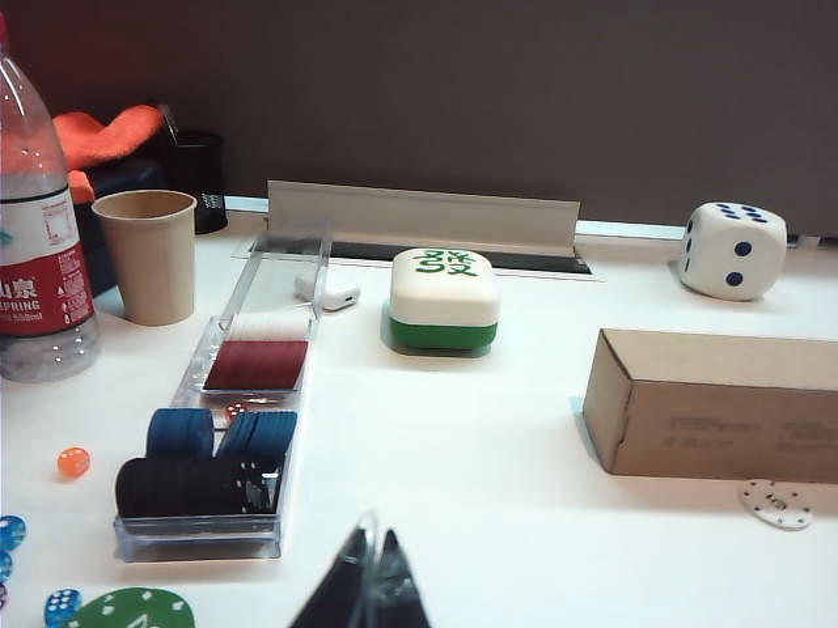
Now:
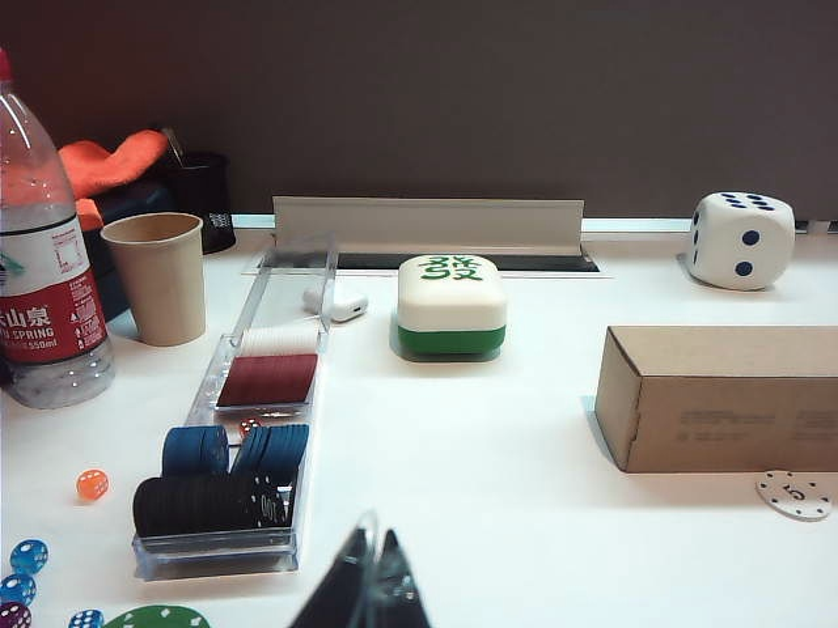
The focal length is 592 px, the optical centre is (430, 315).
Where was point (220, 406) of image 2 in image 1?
[207, 389]
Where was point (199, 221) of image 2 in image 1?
[193, 201]
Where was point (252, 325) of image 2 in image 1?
[241, 309]
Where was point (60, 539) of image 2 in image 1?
[39, 517]
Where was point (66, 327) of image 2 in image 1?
[52, 301]
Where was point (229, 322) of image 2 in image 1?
[219, 305]
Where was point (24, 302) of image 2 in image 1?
[10, 273]
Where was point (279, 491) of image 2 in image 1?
[265, 477]
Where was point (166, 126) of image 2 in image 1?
[163, 102]
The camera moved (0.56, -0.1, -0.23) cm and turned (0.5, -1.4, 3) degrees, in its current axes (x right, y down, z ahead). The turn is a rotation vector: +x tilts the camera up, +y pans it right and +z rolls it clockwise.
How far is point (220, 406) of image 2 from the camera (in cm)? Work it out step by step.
Match in image 1: (207, 389)
Lens distortion: small
With the camera's turn undone = (207, 389) rotated by (-0.5, 1.4, -3) degrees = (227, 405)
Disparity in x = 227 − 220 = 7 px, too small to triangulate
Depth by eye ≈ 38.5 cm
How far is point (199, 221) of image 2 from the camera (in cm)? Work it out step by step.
Match in image 1: (193, 201)
Lens distortion: small
With the camera's turn undone = (193, 201) rotated by (-0.5, 1.4, -3) degrees = (205, 219)
Disparity in x = 205 − 199 = 6 px, too small to triangulate
Depth by eye ≈ 48.7 cm
